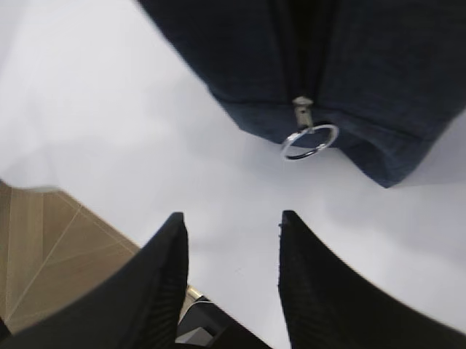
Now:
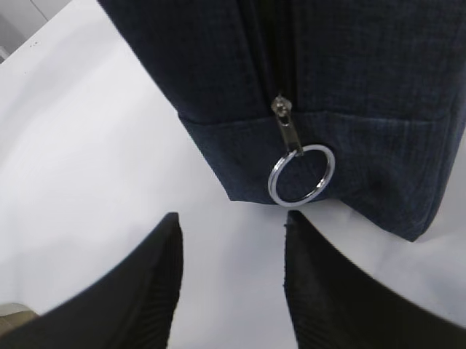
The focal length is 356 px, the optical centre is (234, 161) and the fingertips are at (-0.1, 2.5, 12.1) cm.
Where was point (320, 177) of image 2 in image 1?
[322, 140]
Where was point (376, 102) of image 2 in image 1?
[382, 118]
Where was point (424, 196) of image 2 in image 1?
[402, 173]
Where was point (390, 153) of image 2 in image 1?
[385, 147]
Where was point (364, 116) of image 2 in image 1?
[370, 122]
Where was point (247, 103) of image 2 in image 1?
[272, 95]
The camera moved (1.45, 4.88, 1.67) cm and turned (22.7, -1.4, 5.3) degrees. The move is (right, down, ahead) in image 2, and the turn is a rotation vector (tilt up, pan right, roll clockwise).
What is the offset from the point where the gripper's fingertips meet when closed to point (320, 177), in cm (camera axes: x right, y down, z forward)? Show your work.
In image 1: (322, 140)
Lens distortion: small
With the camera's turn undone = (322, 140) rotated by (-22.7, 1.4, -5.3) degrees = (341, 277)
Parallax in y = 277 − 177 = 100 px
Pixels from centre = 277 − 161 = 116 px
Depth = (focal length × move down − pixels from centre × move ahead) ÷ parallax = (356 × 4.88 − 116 × 1.67) ÷ 100 = (1737.28 − 193.72) ÷ 100 = 1543.56 ÷ 100 = 15.4 cm
Right of the camera = (x − centre x) × depth ÷ focal length = (320 − 234) × 15.4 ÷ 356 = 3.7 cm
Down from the camera = (y − centre y) × depth ÷ focal length = (177 − 161) × 15.4 ÷ 356 = 0.7 cm
Offset = (right, down, depth) − fingertips = (3.7, 0.7, 15.4) − (-0.1, 2.5, 12.1) = (3.8, -1.8, 3.3) cm
Is that point where the fingertips would close? no
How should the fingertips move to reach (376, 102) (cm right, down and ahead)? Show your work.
In image 1: (382, 118)
Lens distortion: small
With the camera's turn undone = (382, 118) rotated by (-22.7, 1.4, -5.3) degrees = (398, 247)
Parallax in y = 247 − 102 = 145 px
Pixels from centre = 247 − 161 = 86 px
Depth = (focal length × move down − pixels from centre × move ahead) ÷ parallax = (356 × 4.88 − 86 × 1.67) ÷ 145 = (1737.28 − 143.62) ÷ 145 = 1593.66 ÷ 145 = 11.0 cm
Right of the camera = (x − centre x) × depth ÷ focal length = (376 − 234) × 11.0 ÷ 356 = 4.4 cm
Down from the camera = (y − centre y) × depth ÷ focal length = (102 − 161) × 11.0 ÷ 356 = -1.8 cm
Offset = (right, down, depth) − fingertips = (4.4, -1.8, 11.0) − (-0.1, 2.5, 12.1) = (4.5, -4.3, -1.1) cm
Is that point where the fingertips would close? no
